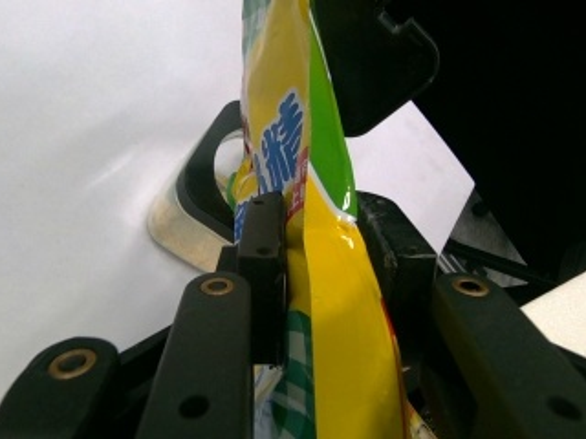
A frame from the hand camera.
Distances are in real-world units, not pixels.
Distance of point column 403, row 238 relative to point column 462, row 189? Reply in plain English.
From point column 462, row 189 to point column 403, row 238 it is 15.9 inches.
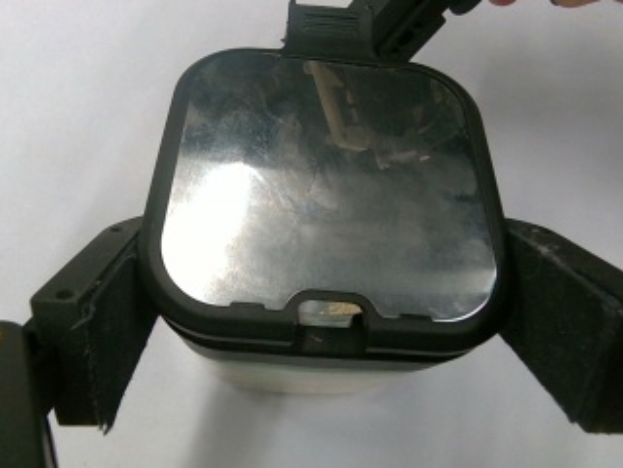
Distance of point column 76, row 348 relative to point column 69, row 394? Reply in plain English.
From point column 69, row 394 to point column 76, row 348 it is 0.4 inches.
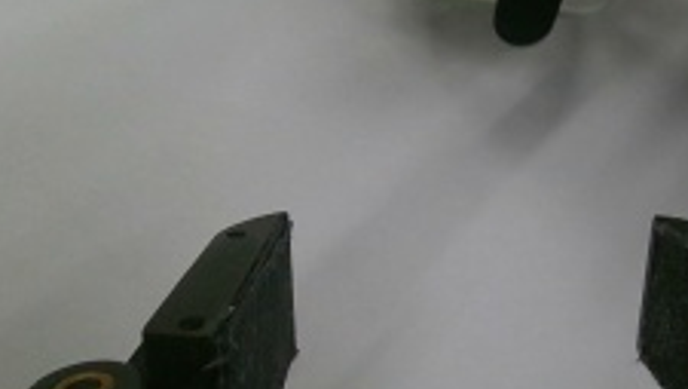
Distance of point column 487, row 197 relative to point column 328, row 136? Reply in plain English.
From point column 328, row 136 to point column 487, row 197 it is 2.0 inches.
